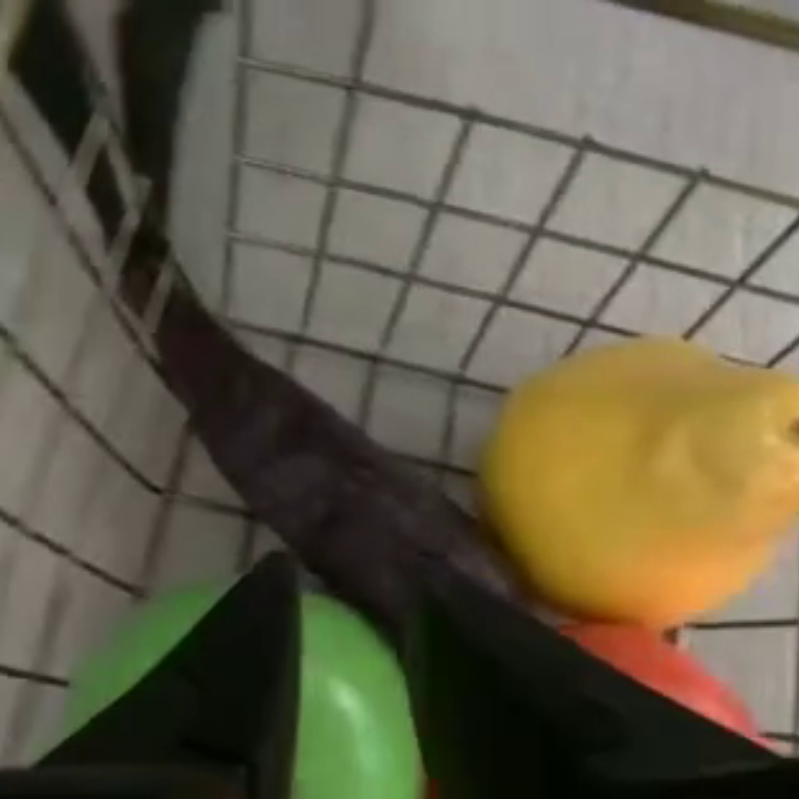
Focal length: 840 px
- How wide is the yellow pear at x=667, y=451, for grasping purposes?
A: 4.0 cm
B: 9.9 cm
C: 2.5 cm
D: 6.3 cm
- D
- Please report the distance between the lens and the yellow pear at x=667, y=451.
A: 23.6 cm
B: 16.2 cm
- B
